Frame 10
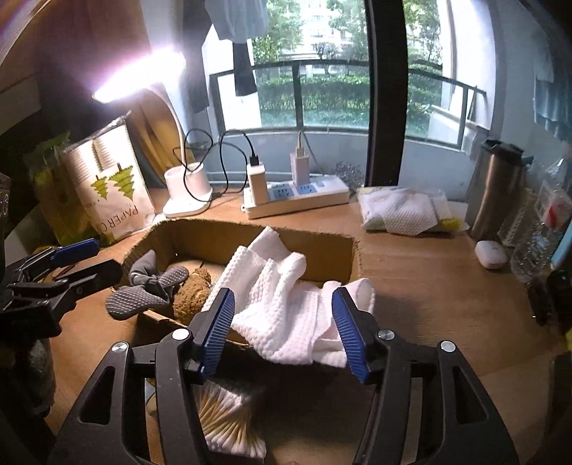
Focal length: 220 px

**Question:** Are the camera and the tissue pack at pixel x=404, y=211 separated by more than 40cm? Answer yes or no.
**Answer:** no

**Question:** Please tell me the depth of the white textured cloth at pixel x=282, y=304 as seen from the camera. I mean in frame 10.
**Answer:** The camera is 16.5cm from the white textured cloth at pixel x=282, y=304.

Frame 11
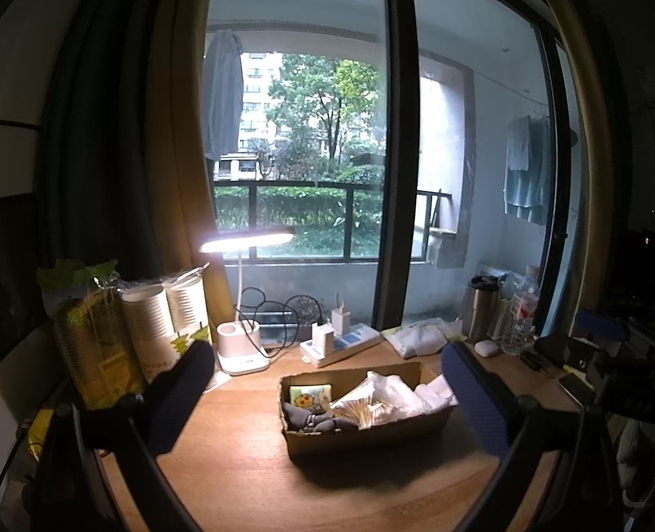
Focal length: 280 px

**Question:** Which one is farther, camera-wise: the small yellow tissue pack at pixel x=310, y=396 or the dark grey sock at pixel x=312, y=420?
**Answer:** The small yellow tissue pack is further away.

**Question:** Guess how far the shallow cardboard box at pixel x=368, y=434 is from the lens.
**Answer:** The depth is 32.0cm.

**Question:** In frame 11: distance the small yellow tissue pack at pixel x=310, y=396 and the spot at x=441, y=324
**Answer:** About 42.3cm apart.

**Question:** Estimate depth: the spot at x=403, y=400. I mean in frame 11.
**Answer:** About 37.5cm.

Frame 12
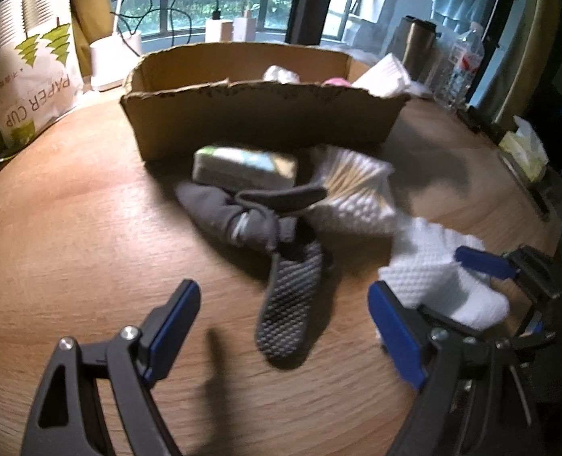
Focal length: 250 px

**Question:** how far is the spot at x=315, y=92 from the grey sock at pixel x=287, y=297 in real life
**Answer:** Looks like 14.9cm.

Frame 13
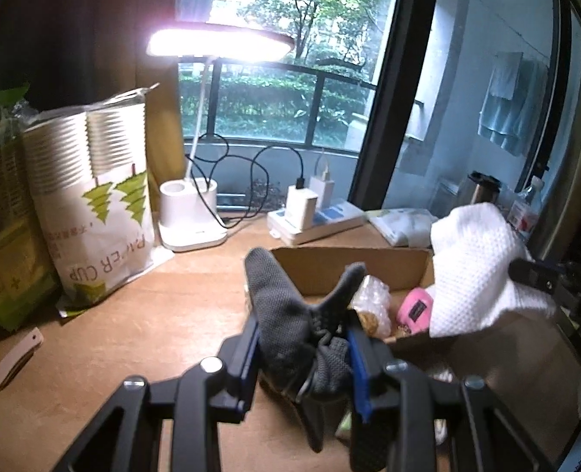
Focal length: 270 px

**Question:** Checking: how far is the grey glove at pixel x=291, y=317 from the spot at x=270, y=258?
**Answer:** About 3.1cm, straight-line.

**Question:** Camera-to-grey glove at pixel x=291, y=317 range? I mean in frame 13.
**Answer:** I'd estimate 10.1cm.

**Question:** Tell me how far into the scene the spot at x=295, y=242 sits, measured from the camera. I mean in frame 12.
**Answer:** Roughly 13.8cm.

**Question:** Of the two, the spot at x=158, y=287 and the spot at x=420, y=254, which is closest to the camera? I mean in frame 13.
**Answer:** the spot at x=158, y=287

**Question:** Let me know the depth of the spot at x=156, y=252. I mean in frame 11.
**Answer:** Depth: 44.2cm.

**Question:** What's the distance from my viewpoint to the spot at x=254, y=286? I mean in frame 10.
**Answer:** About 20.0cm.

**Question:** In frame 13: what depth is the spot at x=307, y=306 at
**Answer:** Around 10.7cm.

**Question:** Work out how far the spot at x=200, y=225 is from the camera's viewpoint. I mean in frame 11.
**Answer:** Close to 47.4cm.

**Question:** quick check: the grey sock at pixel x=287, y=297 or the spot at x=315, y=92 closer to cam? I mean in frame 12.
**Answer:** It's the grey sock at pixel x=287, y=297.

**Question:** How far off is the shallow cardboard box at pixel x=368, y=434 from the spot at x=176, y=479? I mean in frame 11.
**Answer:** Approximately 27.7cm.

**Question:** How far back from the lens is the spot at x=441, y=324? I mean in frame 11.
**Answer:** It's roughly 66.7cm from the lens.

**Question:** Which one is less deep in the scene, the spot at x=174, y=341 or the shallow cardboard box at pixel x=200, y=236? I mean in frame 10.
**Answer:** I'd say the spot at x=174, y=341.

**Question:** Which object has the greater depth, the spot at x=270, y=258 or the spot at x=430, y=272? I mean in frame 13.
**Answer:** The spot at x=430, y=272, by depth.

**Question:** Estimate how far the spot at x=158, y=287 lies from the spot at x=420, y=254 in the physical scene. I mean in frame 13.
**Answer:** 35.0cm or so.

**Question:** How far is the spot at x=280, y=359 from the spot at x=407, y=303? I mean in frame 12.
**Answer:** I get 8.5cm.

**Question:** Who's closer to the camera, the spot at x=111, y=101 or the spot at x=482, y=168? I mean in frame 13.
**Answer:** Should be the spot at x=111, y=101.

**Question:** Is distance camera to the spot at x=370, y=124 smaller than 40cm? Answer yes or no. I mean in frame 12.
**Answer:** yes

